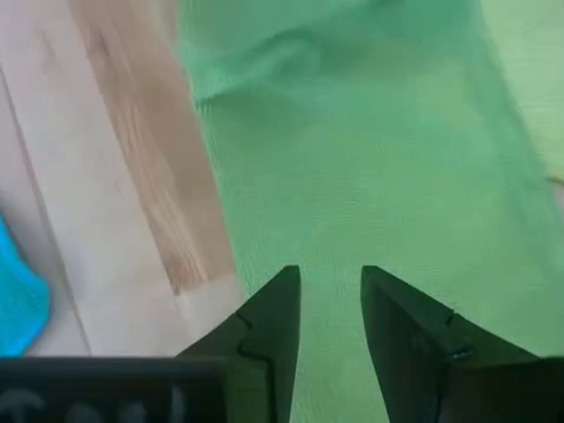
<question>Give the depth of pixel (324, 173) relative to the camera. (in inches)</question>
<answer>about 7.3 inches</answer>
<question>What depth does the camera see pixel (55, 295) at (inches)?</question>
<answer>about 7.1 inches</answer>
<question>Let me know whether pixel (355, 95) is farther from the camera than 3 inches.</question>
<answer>yes</answer>
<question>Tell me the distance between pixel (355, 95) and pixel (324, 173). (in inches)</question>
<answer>about 1.8 inches</answer>
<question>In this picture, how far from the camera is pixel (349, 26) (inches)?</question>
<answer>about 8.0 inches</answer>
